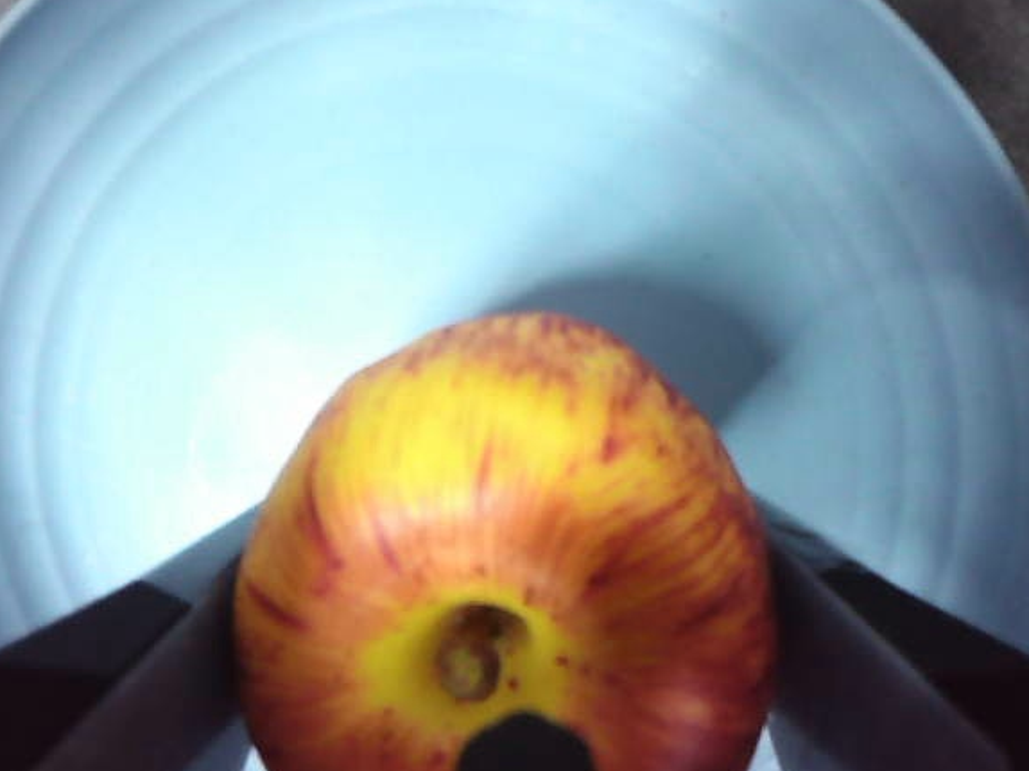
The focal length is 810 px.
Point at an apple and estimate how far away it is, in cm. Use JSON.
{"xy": [508, 528], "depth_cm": 8.1}
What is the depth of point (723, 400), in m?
0.141
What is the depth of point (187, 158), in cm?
14.7
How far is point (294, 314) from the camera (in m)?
0.149
